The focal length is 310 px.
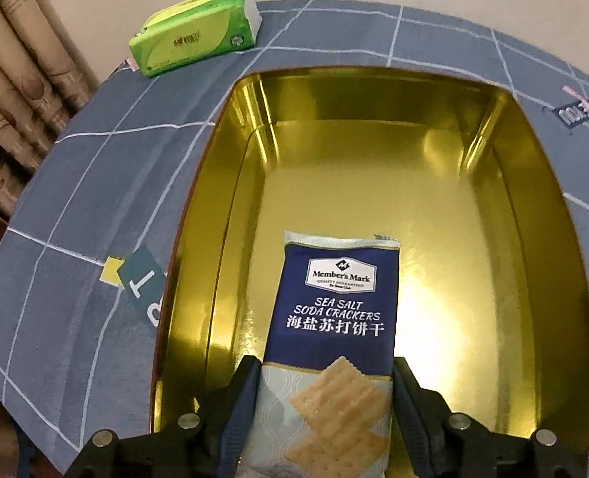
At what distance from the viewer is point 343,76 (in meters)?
0.170

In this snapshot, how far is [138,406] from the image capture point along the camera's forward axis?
0.135 m

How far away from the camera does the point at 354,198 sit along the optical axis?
0.576 feet

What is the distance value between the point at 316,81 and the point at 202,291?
14.0cm

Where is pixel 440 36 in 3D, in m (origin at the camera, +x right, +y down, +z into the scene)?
(0.156, -0.243, 0.267)

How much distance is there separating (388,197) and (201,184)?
10.4 centimetres

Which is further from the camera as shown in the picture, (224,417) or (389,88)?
(389,88)

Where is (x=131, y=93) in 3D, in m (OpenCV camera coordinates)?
(-0.192, -0.176, 0.292)

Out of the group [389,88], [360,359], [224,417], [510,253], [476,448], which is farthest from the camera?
[389,88]

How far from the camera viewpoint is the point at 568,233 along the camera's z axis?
0.327 ft

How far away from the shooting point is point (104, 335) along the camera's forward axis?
0.158m

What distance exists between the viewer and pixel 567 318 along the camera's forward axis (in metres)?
0.095

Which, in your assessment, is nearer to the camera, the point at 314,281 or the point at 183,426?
the point at 183,426

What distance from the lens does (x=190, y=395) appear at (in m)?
0.114

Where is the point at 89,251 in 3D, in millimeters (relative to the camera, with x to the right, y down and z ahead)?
(-154, 3, 192)

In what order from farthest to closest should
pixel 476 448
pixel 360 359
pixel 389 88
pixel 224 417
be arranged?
pixel 389 88
pixel 360 359
pixel 224 417
pixel 476 448

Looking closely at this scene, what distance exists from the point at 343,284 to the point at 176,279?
66 millimetres

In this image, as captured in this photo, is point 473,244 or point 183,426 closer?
point 183,426

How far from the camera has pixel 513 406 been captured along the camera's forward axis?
0.353 feet

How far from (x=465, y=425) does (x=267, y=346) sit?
0.072 meters

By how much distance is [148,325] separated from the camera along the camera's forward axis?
15.7 cm

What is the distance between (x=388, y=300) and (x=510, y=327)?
0.278 ft

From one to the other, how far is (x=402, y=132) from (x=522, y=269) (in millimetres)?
120
